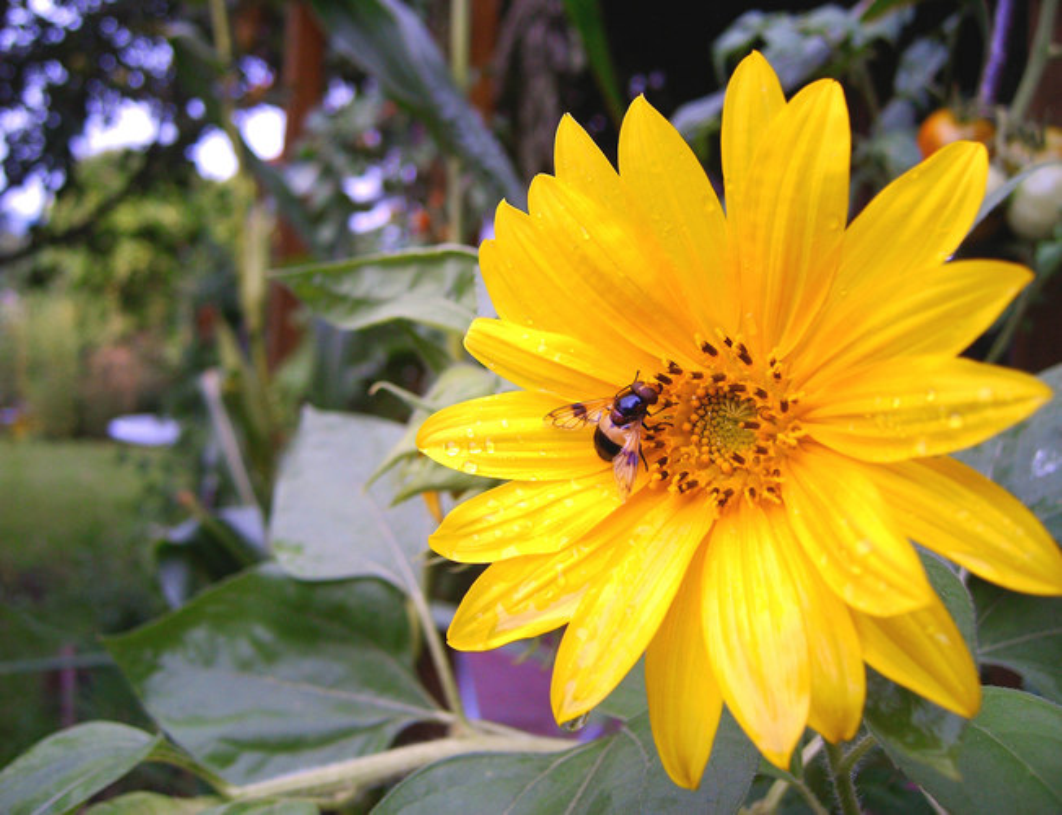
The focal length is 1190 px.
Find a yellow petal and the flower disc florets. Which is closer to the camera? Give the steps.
Yellow petal: at (794, 214), depth ~ 17.0 cm
Flower disc florets: at (724, 426), depth ~ 20.3 cm
Compare the depths: 17.0 < 20.3
Closer to the camera: yellow petal
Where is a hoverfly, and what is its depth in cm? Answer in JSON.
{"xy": [613, 427], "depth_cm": 18.6}
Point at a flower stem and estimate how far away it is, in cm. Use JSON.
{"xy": [388, 766], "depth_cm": 22.7}
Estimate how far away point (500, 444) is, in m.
0.182
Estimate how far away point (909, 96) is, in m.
0.327
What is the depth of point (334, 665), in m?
0.263
